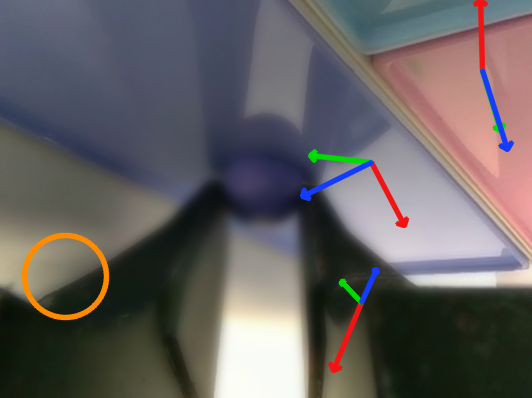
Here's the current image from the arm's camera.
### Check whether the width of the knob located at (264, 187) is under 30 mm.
Yes

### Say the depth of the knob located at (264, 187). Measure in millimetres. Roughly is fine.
~131 mm

